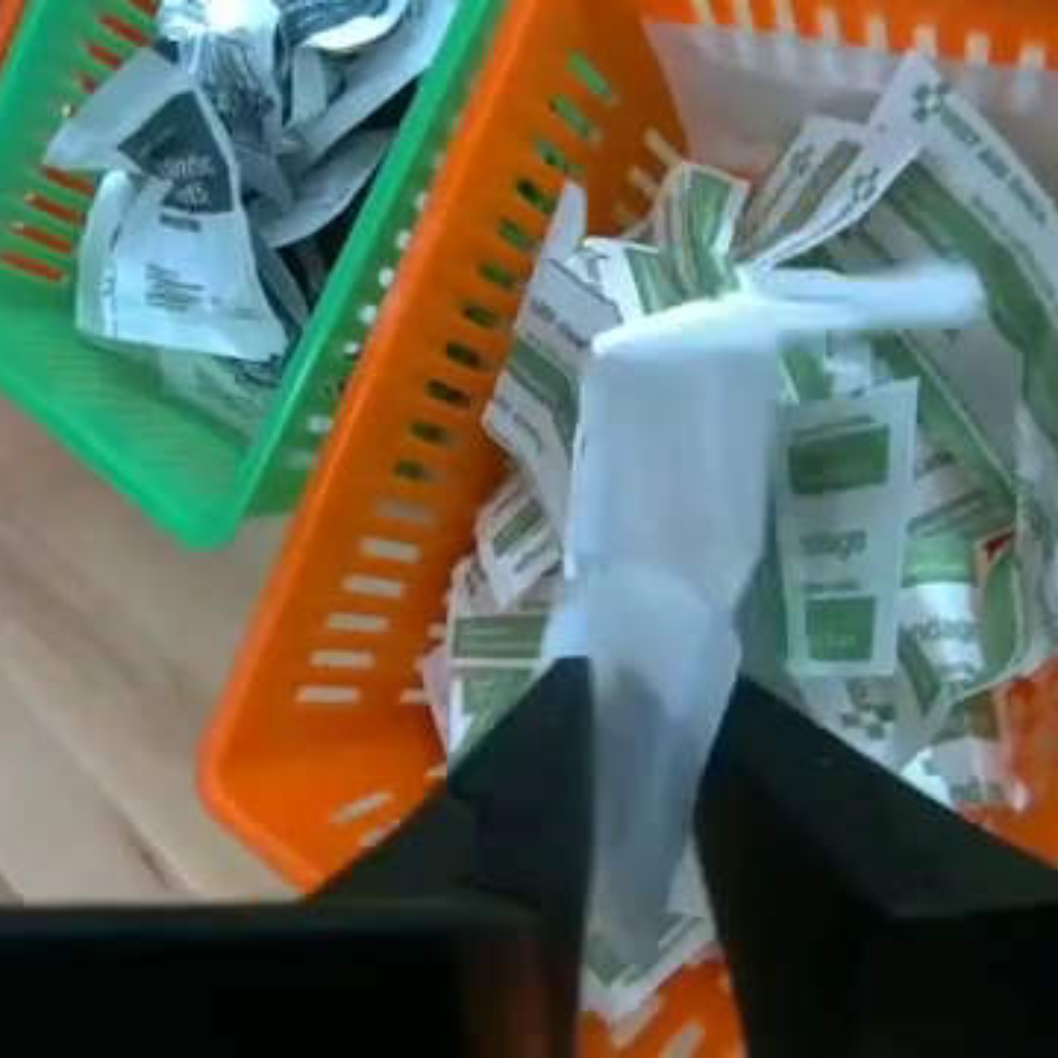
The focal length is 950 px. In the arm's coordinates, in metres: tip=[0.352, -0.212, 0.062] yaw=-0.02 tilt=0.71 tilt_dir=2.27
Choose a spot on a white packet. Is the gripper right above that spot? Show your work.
White packet: pixel (671, 545)
Going straight down, the gripper lands at: (652, 689)
Error right in the picture ≈ 0.006 m
Error up in the picture ≈ 0.016 m
Picture right, in the arm's axes = (cos(yaw), sin(yaw)) = (cos(-0.02), sin(-0.02)) = (1.000, -0.020)
Picture up, in the arm's axes = (-sin(yaw), cos(yaw)) = (0.020, 1.000)
Move = error right × picture right + error up × picture up = 0.006 × (1.000, -0.020) + 0.016 × (0.020, 1.000) = (0.006, 0.016) m
Target = tip + move = (0.352, -0.212) + (0.006, 0.016) = (0.358, -0.196) m
Length of the move = √(0.006² + 0.016²) = 0.017 m
Lined up (within 0.02 m)? 0.017 < 0.02, so yes
